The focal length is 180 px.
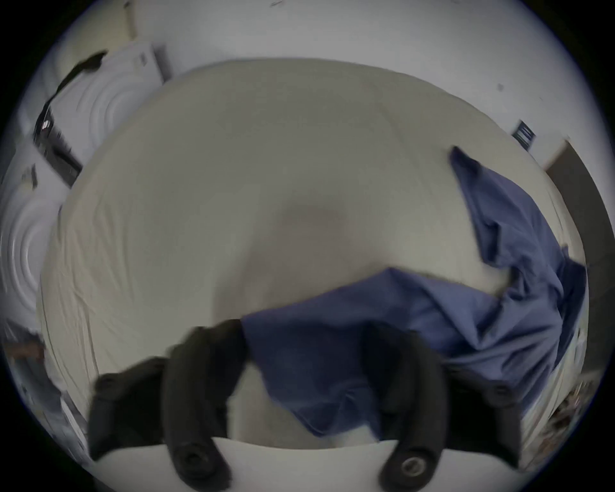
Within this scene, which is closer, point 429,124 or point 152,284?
point 152,284

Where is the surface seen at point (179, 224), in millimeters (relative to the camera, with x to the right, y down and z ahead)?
(-117, -20, 139)

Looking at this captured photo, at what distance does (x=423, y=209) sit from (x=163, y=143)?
372 millimetres

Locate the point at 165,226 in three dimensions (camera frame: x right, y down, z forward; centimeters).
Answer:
(-13.7, -2.0, 13.9)

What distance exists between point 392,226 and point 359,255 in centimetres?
3.8

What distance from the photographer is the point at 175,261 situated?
0.411ft

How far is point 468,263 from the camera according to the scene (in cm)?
12.0

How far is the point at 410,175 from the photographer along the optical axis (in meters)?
0.157

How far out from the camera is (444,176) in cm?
15.9

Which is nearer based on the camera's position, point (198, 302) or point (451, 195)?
point (198, 302)

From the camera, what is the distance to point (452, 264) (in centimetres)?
12.0

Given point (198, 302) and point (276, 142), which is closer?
point (198, 302)

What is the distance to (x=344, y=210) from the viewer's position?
139 millimetres

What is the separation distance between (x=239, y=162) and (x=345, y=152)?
0.358 feet

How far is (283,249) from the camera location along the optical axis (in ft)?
0.419

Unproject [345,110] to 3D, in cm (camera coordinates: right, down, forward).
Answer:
(5.3, -19.5, 21.0)

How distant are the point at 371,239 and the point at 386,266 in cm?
2.3

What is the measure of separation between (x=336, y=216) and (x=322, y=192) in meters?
0.026

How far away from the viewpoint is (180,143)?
0.194m

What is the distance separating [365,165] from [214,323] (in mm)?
186

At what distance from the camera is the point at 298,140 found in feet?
0.580

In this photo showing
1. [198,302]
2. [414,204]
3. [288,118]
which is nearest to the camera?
[198,302]

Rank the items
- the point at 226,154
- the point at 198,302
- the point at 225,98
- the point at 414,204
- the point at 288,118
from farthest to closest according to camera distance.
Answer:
the point at 225,98, the point at 288,118, the point at 226,154, the point at 414,204, the point at 198,302
